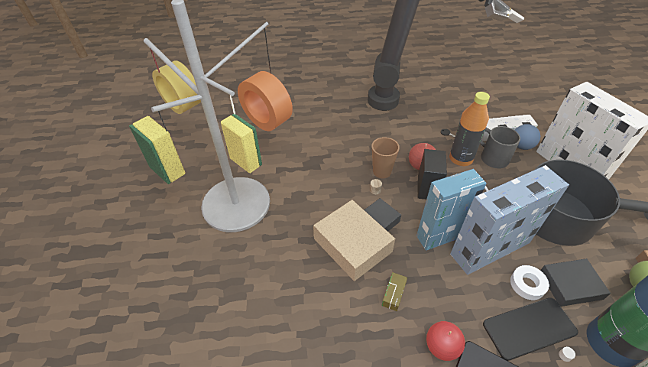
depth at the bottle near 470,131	926 millimeters.
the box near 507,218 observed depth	682 millimeters.
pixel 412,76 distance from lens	1281 millimeters.
